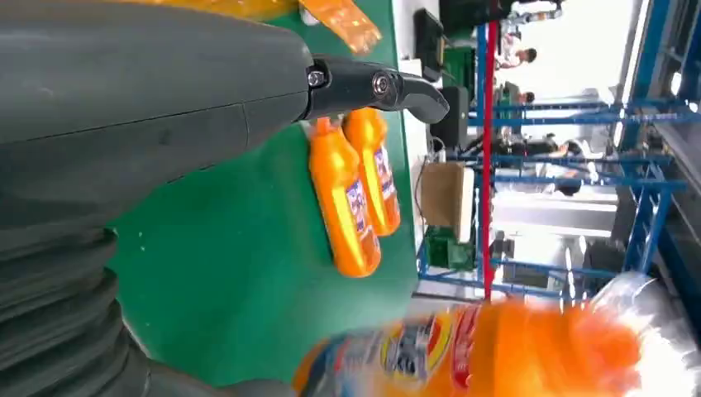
Operator: Which one is more distant from the lens: pixel column 137, row 324 or pixel column 188, row 365?
Robot: pixel column 188, row 365
Operator: Is pixel column 455, row 145 farther from the camera than pixel column 203, row 178, or is it the other way around?
Robot: pixel column 455, row 145
Operator: Has pixel column 394, row 61 got more than 1000 millimeters of space between it and the camera? Reply YES or NO.
Robot: NO
Operator: I'm wondering how far pixel column 455, row 145 is from pixel column 203, row 178. Answer in millimetres. Roughly is fine. Leave out the unit.
Robot: 1026
Operator: So how far is pixel column 188, row 365 from pixel column 394, row 61 (millimetres)? Roughly is fine. Leave out the unit.
Robot: 742
